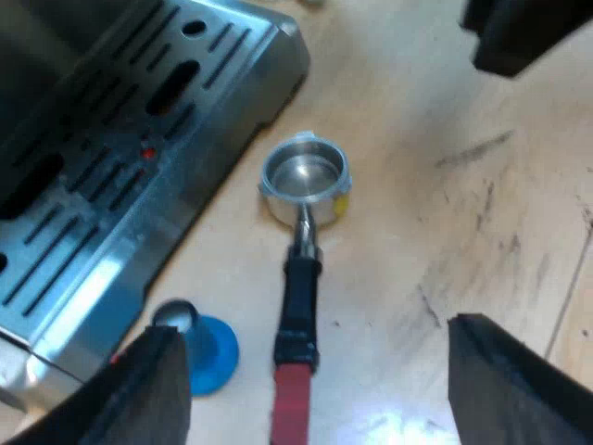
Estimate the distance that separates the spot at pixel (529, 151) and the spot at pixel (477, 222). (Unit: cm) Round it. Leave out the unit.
8

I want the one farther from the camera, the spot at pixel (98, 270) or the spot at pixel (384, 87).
spot at pixel (384, 87)

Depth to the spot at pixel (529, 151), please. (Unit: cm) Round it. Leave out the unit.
42

